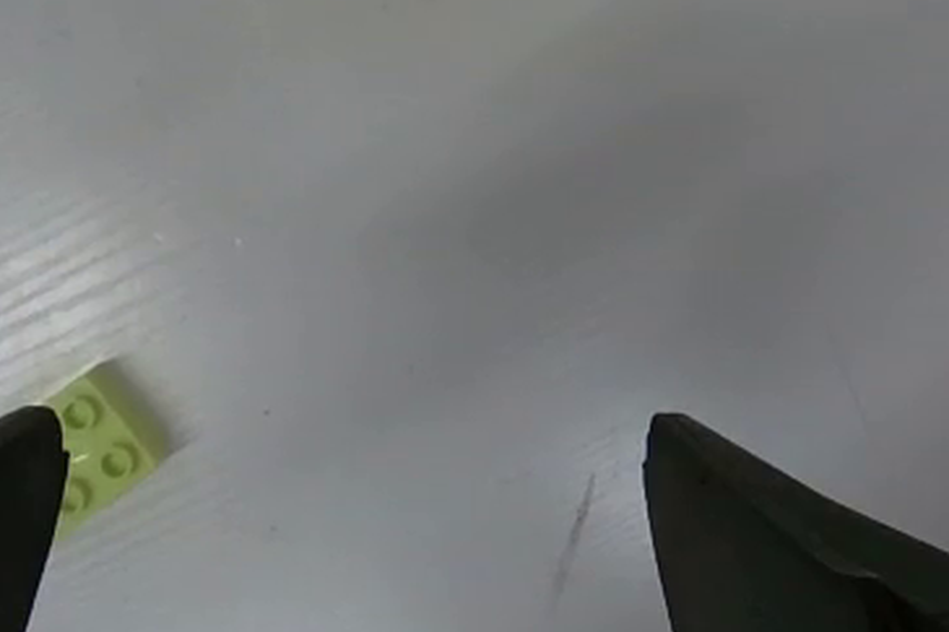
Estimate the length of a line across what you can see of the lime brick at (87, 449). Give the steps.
True size ≈ 3.2 cm
Opposite edges: (51, 396), (118, 494)
Size in the image = sqrt((118 - 51)^2 + (494 - 396)^2) = 119 px
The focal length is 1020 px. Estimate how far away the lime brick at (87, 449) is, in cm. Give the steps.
Depth = focal length * true size / size in the image = 1020 * 3.2 / 119 = 27.4 cm
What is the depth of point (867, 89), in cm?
29.7
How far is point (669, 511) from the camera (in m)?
0.137
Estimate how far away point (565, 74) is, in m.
0.289
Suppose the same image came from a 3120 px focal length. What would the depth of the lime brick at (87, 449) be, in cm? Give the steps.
Depth = focal length * true size / size in the image = 3120 * 3.2 / 119 = 83.9 cm
